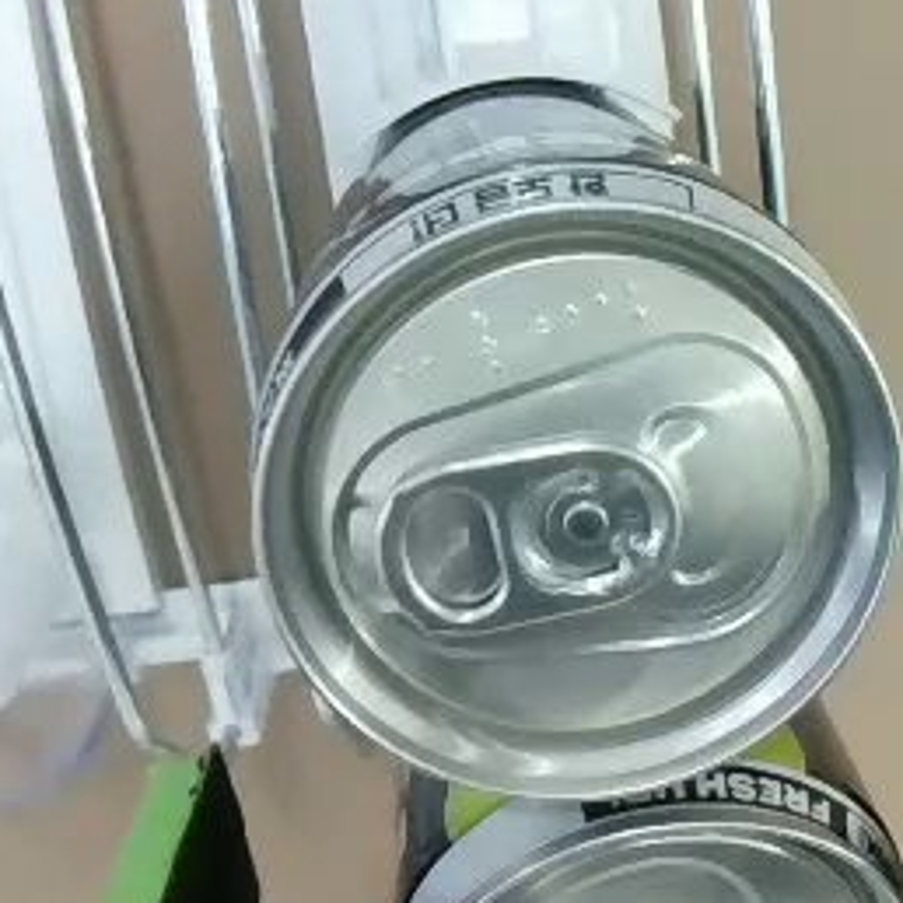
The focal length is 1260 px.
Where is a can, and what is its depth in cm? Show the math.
Position in the image: (575, 428)
Edge pixels: (440, 772), (711, 180)
Size in the image = sqrt((711 - 440)^2 + (772 - 180)^2) = 651 px
Actual size ≈ 5.6 cm
Distance from the camera = focal length * actual size / size in the image = 1260 * 5.6 / 651 = 10.8 cm
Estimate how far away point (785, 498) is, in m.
0.104
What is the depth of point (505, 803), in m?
0.120
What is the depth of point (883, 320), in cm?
25.6
